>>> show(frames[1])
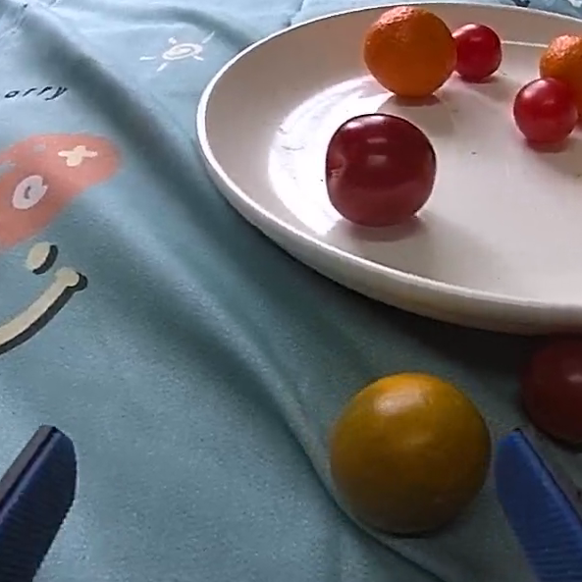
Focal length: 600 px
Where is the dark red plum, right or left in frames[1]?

right

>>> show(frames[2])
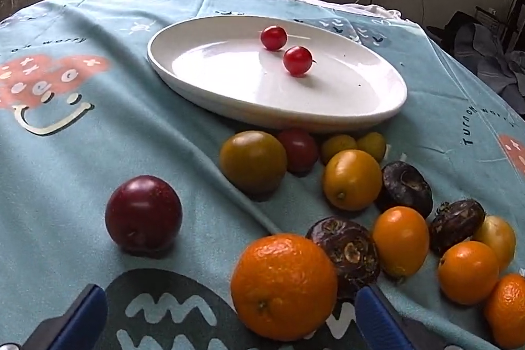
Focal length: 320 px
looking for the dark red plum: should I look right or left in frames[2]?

left

